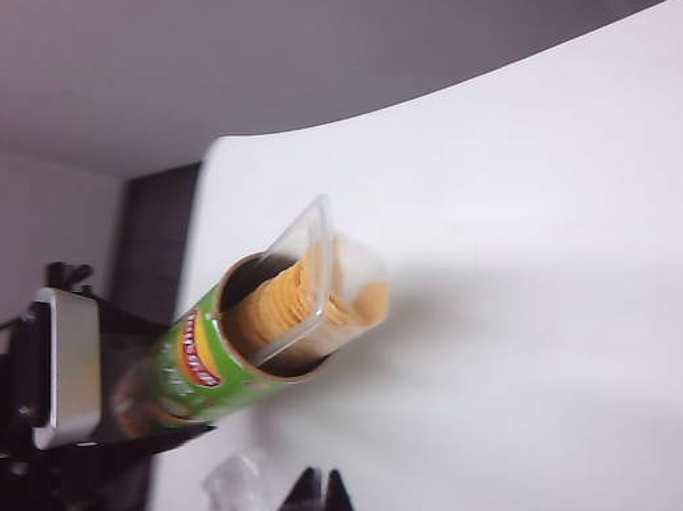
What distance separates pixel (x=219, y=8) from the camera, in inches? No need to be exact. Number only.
42
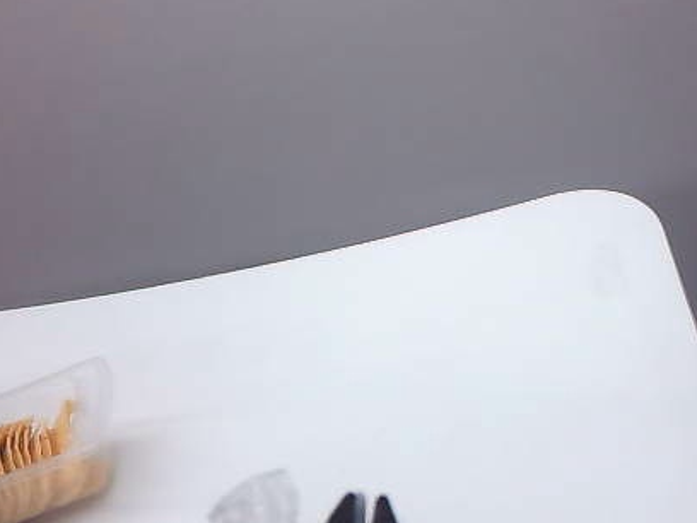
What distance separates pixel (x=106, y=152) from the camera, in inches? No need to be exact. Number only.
36
